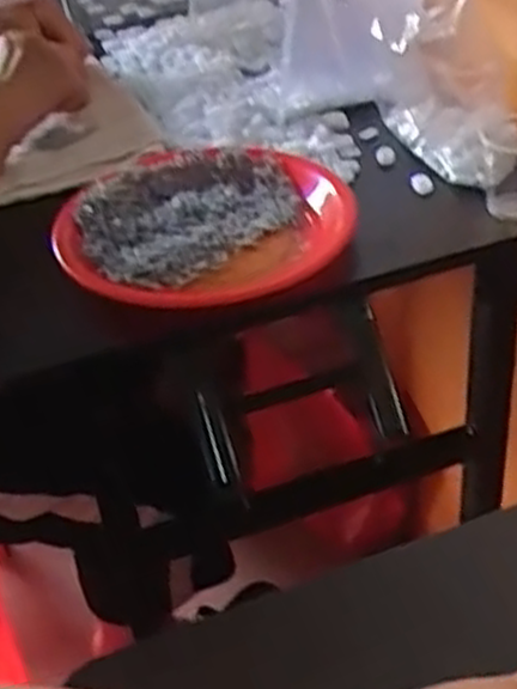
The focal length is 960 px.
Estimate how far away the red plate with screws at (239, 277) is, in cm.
76.8
